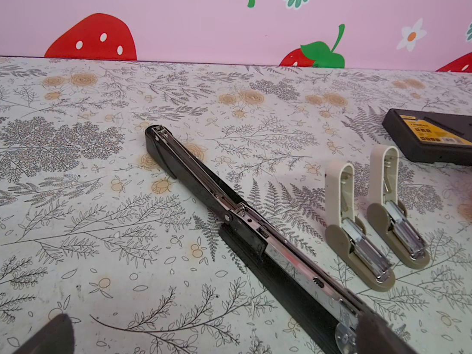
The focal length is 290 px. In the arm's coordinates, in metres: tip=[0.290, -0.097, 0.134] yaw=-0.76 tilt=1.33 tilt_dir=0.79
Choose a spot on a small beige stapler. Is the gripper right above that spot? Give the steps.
Small beige stapler: at (345, 233)
Where the gripper would land: below the picture
Error right in the picture: about 0.130 m
Error up in the picture: about 0.123 m
Picture right, in the arm's axes = (cos(yaw), sin(yaw)) = (cos(-0.76), sin(-0.76)) = (0.725, -0.689)
Picture up, in the arm's axes = (-sin(yaw), cos(yaw)) = (0.689, 0.725)
Move = error right * picture right + error up * picture up = 0.130 * (0.725, -0.689) + 0.123 * (0.689, 0.725) = (0.179, 0.000) m
Target = tip + move = (0.290, -0.097) + (0.179, 0.000) = (0.469, -0.097) m
Length of the move = sqrt(0.179^2 + 0.000^2) = 0.179 m
Lined up (within 0.02 m)? 0.179 >= 0.02, so no
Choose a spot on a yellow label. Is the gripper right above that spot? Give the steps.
Yellow label: at (428, 132)
Where the gripper would land: below the picture
Error right in the picture: about 0.306 m
Error up in the picture: about 0.286 m
Picture right, in the arm's axes = (cos(yaw), sin(yaw)) = (cos(-0.76), sin(-0.76)) = (0.725, -0.689)
Picture up, in the arm's axes = (-sin(yaw), cos(yaw)) = (0.689, 0.725)
Move = error right * picture right + error up * picture up = 0.306 * (0.725, -0.689) + 0.286 * (0.689, 0.725) = (0.419, -0.003) m
Target = tip + move = (0.290, -0.097) + (0.419, -0.003) = (0.709, -0.100) m
Length of the move = sqrt(0.419^2 + (-0.003)^2) = 0.419 m
Lined up (within 0.02 m)? 0.419 >= 0.02, so no
